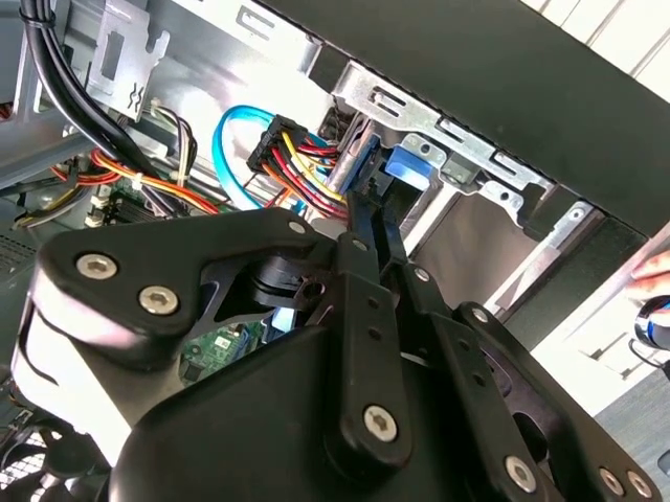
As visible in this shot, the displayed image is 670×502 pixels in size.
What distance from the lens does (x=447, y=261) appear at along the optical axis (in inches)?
10.94

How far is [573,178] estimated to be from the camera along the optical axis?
0.135 metres

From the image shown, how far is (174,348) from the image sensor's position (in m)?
0.070

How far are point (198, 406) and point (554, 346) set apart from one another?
0.398m

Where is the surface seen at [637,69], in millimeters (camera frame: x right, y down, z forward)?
(205, -121, 277)

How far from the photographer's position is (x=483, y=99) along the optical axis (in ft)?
0.413

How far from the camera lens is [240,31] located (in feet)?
0.409

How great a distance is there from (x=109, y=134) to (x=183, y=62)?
104mm

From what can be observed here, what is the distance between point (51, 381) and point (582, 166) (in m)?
0.153

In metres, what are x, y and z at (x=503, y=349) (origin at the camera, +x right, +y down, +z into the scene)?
(0.043, 0.026, 0.105)

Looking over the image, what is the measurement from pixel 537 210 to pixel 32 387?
15.4cm

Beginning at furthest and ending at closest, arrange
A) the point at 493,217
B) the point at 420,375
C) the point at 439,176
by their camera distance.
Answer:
the point at 493,217
the point at 439,176
the point at 420,375

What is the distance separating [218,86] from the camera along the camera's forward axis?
29.6 cm

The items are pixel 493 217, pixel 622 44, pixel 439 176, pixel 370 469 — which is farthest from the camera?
pixel 622 44

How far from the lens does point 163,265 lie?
7.9 centimetres

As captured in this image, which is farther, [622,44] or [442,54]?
[622,44]

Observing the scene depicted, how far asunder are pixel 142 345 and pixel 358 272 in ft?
0.186

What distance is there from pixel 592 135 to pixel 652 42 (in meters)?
0.217

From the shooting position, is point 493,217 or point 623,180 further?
point 493,217

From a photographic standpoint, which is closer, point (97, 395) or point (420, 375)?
point (97, 395)

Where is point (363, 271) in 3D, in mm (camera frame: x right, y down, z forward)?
(8, 6, 110)

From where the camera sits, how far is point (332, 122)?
0.887 feet

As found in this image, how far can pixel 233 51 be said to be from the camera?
284mm
